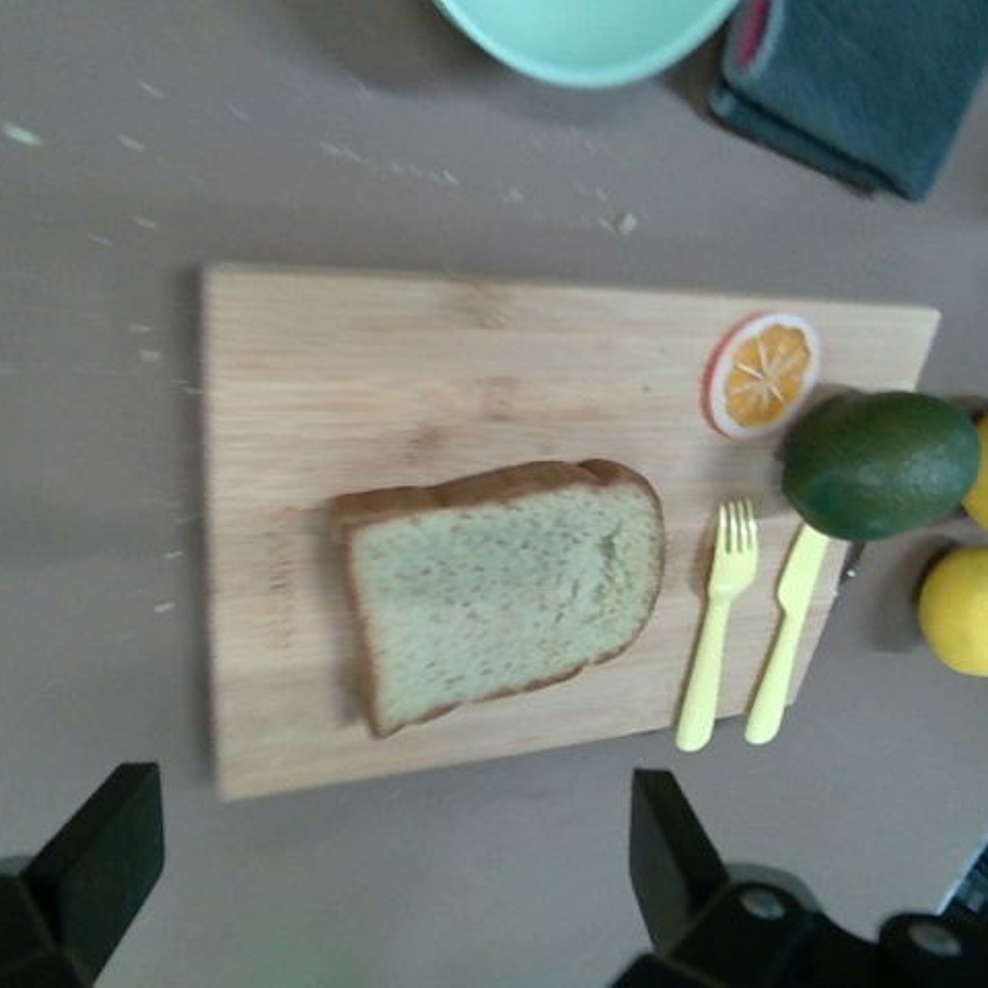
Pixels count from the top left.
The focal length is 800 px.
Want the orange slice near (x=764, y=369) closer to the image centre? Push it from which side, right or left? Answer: Right
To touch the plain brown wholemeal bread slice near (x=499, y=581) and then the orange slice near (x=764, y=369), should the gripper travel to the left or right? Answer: Right
